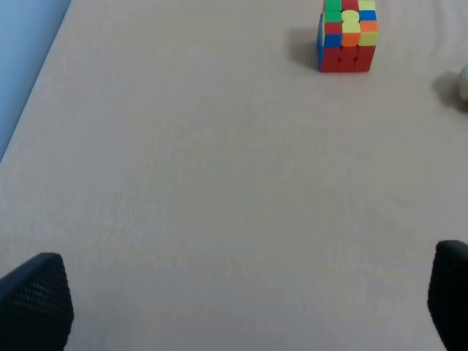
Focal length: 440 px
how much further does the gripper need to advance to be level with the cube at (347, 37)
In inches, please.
15 in
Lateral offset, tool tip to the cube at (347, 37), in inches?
right 5 in
